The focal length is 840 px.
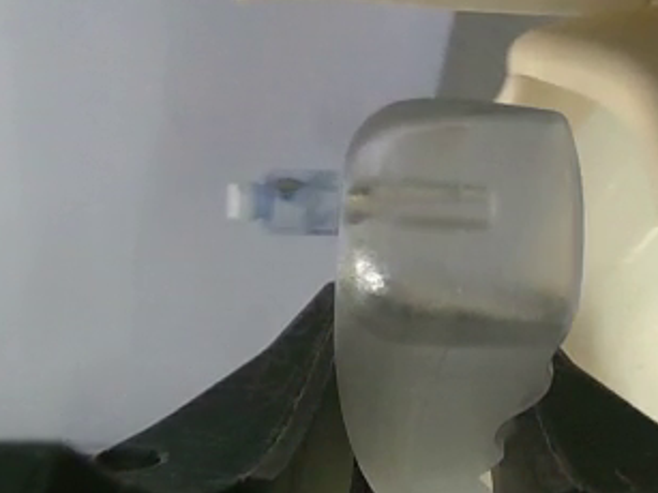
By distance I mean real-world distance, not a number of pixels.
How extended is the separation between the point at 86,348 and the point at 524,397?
872mm

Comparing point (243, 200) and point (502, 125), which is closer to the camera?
point (502, 125)

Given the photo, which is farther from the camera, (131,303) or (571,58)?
(131,303)

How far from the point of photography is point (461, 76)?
70.6 centimetres

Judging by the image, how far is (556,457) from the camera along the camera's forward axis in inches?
2.93

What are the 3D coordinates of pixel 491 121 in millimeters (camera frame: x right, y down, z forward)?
(16, -12, 79)

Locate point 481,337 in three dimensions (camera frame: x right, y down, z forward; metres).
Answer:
(0.016, 0.009, 0.086)

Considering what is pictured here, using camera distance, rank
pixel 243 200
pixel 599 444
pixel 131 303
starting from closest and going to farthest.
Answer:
pixel 599 444 < pixel 243 200 < pixel 131 303

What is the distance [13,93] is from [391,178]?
2.421 feet

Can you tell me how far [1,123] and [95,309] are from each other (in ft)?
0.717

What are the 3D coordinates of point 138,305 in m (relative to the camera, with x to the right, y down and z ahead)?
(-0.193, 0.060, 0.901)

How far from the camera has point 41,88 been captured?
29.86 inches

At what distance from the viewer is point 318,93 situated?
2.650 feet

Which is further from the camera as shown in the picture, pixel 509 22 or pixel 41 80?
pixel 41 80

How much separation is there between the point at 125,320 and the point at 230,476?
0.864 metres

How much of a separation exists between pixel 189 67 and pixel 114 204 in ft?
0.515

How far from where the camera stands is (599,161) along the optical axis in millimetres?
375

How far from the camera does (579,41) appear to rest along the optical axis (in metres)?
0.261

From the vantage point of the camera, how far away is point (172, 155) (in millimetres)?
816

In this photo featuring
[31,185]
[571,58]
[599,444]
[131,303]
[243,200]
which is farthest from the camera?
[131,303]

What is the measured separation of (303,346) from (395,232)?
3.4cm

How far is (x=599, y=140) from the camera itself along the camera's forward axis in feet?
1.183

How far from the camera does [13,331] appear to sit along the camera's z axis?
0.889m
